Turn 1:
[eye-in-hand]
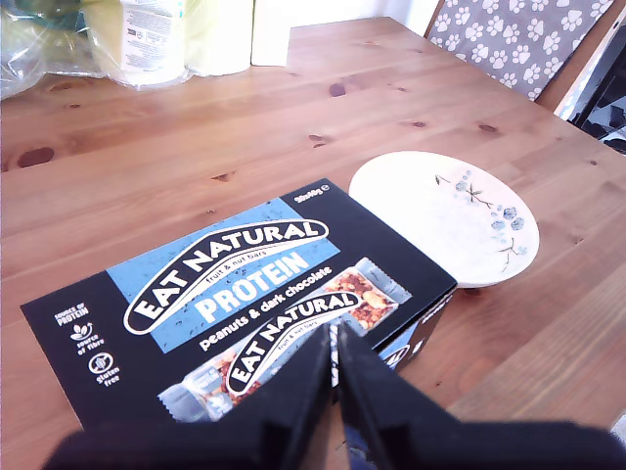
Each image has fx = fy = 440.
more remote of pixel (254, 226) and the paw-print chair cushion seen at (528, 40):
the paw-print chair cushion seen at (528, 40)
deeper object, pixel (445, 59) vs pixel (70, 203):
pixel (445, 59)
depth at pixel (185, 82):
61 centimetres
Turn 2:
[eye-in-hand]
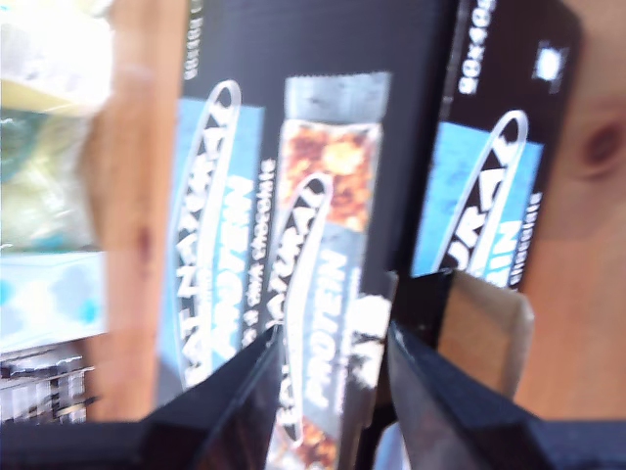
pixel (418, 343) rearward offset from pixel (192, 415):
3 centimetres
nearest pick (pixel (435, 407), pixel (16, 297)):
pixel (435, 407)
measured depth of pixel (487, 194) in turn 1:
50 centimetres
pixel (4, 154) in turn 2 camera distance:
43 centimetres
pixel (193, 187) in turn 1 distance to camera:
47 centimetres
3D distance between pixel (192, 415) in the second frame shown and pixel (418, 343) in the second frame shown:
6 centimetres
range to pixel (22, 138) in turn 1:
48 centimetres
